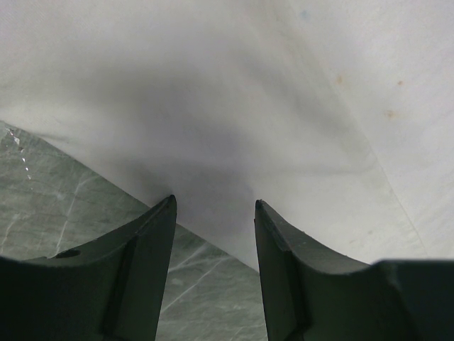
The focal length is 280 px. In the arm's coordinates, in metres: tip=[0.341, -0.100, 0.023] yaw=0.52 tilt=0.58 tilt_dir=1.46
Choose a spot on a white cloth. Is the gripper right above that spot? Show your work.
White cloth: at (309, 106)
Spot straight below the gripper: (208, 194)
Error right in the image: about 0.060 m
Error up in the image: about 0.048 m
Image right, in the arm's axes = (cos(yaw), sin(yaw)) = (cos(0.52), sin(0.52)) = (0.868, 0.497)
Image up, in the arm's axes = (-sin(yaw), cos(yaw)) = (-0.497, 0.868)
Move = error right * image right + error up * image up = 0.060 * (0.868, 0.497) + 0.048 * (-0.497, 0.868) = (0.028, 0.071) m
Goal = tip + move = (0.341, -0.100) + (0.028, 0.071) = (0.369, -0.029) m
Distance to move = sqrt(0.028^2 + 0.071^2) = 0.076 m
Lined up (within 0.02 m)? 0.076 >= 0.02, so no
